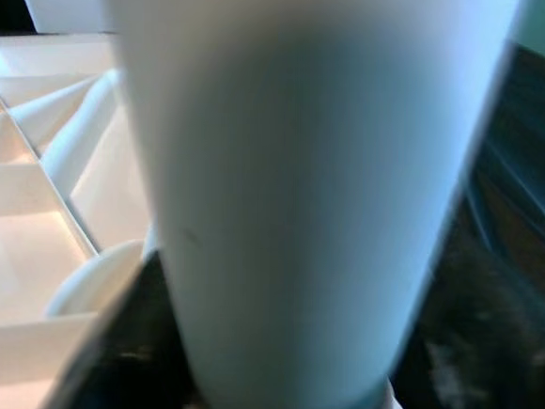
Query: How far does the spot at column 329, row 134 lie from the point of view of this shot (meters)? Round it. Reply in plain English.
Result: The estimated depth of the spot at column 329, row 134 from the camera is 0.04m.
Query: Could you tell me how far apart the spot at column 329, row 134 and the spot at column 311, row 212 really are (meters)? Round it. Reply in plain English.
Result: Measured in 3D, the distance from the spot at column 329, row 134 to the spot at column 311, row 212 is 0.01m.
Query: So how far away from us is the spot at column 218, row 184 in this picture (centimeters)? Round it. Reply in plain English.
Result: In this image, the depth of the spot at column 218, row 184 is roughly 5cm.
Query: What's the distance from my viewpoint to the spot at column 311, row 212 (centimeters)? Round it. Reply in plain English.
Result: From where the picture was taken, the spot at column 311, row 212 is about 5cm away.
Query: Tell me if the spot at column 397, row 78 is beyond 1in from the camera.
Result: Yes.
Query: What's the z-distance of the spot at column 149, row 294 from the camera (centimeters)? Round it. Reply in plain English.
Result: Measured from the camera, the spot at column 149, row 294 is 6cm away.
